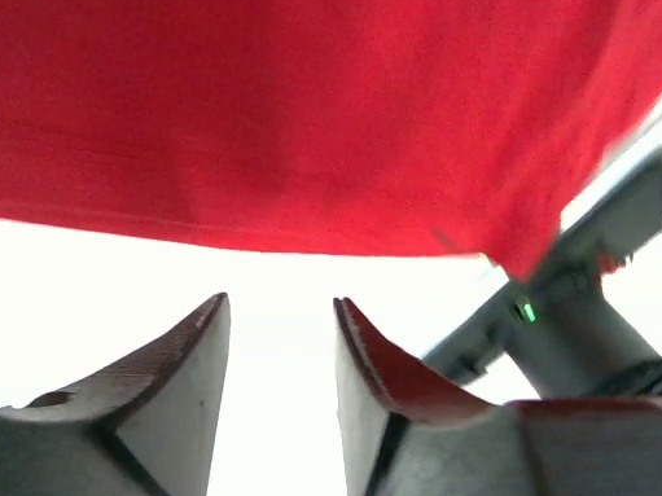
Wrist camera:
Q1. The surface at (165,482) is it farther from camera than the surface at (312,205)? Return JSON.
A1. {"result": false}

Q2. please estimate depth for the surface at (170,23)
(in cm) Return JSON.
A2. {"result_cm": 11.8}

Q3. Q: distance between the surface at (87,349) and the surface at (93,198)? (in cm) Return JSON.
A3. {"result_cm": 7.4}

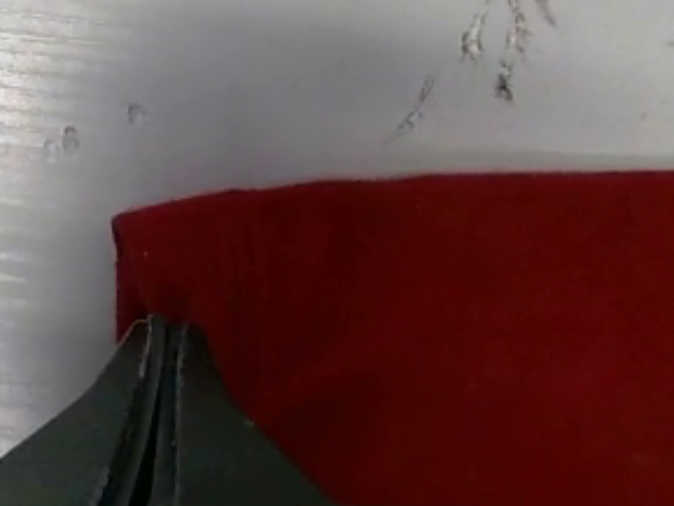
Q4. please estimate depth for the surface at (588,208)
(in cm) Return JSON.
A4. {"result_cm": 17.8}

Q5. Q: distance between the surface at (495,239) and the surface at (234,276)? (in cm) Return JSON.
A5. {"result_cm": 4.9}

